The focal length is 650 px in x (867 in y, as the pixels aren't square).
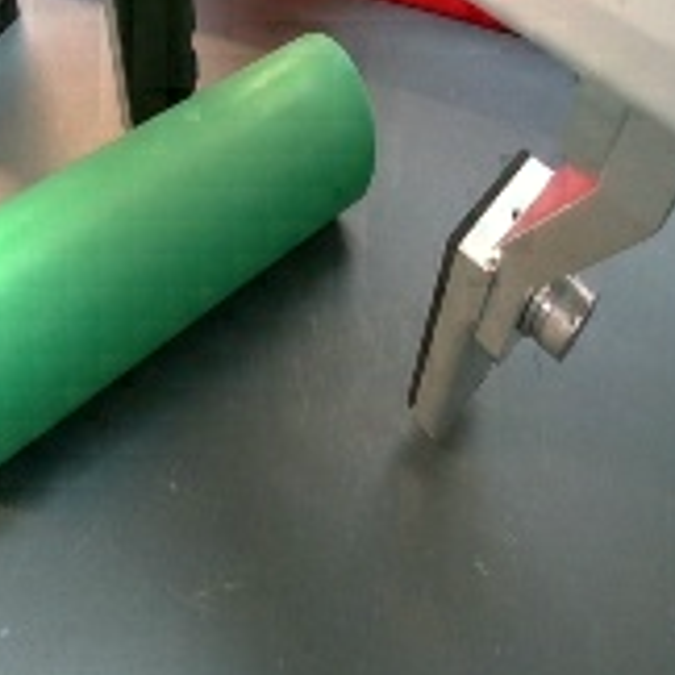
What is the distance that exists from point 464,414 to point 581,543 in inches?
1.13

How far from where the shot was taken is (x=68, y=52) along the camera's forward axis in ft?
0.615

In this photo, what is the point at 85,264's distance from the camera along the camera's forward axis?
0.361 feet

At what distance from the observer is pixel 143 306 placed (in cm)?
11.7

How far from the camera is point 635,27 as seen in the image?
0.212ft

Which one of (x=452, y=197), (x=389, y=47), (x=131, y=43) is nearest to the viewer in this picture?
(x=131, y=43)

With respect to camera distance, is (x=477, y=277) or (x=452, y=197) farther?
(x=452, y=197)

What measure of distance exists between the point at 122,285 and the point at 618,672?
10.1 centimetres

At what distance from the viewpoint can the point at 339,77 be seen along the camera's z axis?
0.142 m

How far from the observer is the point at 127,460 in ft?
0.405

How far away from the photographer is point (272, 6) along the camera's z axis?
21.3 cm

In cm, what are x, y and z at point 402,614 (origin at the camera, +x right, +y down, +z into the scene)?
(1.1, 3.7, 11.7)

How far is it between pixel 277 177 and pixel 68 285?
4.6 cm

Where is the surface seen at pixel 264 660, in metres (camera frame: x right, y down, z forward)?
(-0.012, 0.041, 0.109)

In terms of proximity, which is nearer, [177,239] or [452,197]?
[177,239]

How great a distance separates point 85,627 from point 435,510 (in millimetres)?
67

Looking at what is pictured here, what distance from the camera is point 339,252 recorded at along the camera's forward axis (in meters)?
0.160

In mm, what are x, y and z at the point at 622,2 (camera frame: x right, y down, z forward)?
(26, -24, 65)

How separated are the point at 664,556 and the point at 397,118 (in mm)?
108

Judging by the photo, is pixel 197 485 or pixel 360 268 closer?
pixel 197 485

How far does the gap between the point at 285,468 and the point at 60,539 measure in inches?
1.72

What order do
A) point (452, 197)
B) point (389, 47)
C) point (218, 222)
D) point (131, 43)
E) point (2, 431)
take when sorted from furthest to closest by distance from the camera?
point (389, 47)
point (452, 197)
point (131, 43)
point (218, 222)
point (2, 431)

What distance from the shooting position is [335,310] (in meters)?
0.150
